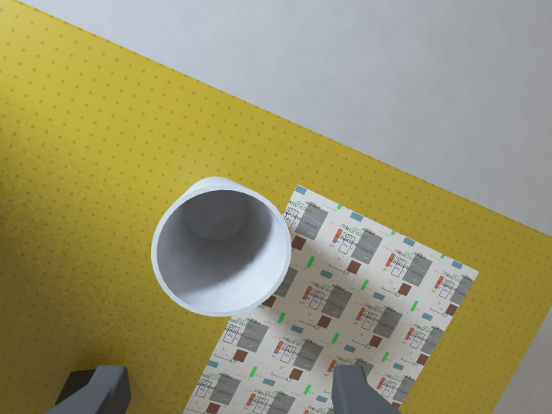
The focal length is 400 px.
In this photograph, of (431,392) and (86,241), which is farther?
(431,392)

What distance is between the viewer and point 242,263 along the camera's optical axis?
287mm

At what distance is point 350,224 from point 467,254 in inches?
5.03

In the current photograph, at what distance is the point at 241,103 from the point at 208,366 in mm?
237

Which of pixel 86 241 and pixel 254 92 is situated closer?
pixel 86 241

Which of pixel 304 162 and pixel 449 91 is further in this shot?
pixel 449 91

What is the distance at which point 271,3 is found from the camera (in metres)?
0.889

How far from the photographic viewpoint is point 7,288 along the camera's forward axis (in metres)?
0.315

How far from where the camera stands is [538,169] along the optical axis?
1.116 metres

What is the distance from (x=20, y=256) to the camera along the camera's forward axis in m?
0.312

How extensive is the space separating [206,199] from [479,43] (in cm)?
97.3

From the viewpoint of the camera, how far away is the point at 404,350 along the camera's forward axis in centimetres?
40.0

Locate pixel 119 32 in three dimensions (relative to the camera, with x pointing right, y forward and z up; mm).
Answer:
(-335, 847, 373)

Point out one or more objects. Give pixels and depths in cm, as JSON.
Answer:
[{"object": "cup", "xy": [221, 248], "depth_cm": 31.8}]

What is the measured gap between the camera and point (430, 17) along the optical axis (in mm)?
961

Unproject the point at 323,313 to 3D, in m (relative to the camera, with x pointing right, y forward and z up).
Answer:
(0.045, 0.373, -0.101)

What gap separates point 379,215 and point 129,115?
22.8 centimetres

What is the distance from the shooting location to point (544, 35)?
102.7cm
